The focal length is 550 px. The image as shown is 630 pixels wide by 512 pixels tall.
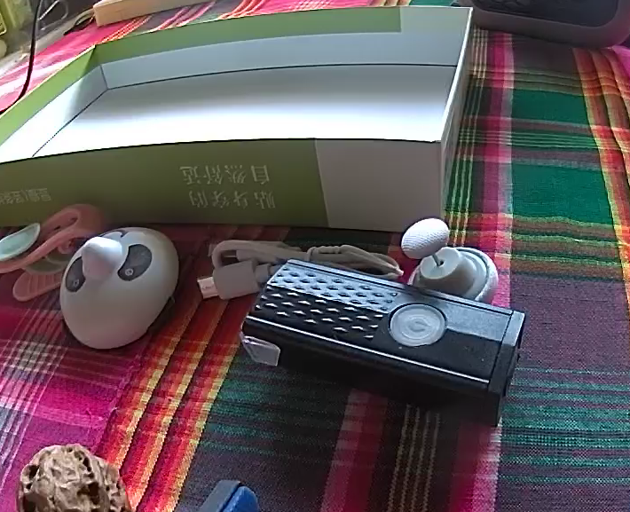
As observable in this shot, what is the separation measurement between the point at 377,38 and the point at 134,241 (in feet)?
0.591

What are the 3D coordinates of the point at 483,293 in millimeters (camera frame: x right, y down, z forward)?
(44, 9, 137)

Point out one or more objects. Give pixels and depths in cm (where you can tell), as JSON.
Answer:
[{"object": "open green cardboard box", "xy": [135, 185], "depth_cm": 20.0}, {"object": "white cable", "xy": [268, 265]}, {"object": "white panda-faced gadget", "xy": [117, 287], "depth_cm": 16.3}]

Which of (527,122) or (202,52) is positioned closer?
(527,122)

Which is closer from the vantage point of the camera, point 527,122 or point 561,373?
point 561,373

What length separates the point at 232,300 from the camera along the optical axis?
17.4cm

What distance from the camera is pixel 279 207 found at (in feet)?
0.619

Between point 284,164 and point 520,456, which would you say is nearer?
point 520,456

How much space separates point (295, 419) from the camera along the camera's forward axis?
0.136 meters

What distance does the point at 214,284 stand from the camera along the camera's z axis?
17.1cm

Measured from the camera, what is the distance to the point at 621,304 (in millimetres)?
144

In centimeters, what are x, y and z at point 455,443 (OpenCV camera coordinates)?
(3.3, 4.5, 12.2)

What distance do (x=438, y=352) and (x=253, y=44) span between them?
0.246m

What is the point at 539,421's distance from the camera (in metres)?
0.121

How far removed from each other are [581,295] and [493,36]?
0.761ft

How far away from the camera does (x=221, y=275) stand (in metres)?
0.170

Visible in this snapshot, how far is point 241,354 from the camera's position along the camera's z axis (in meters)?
0.156

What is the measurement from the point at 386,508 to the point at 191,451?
0.054 metres
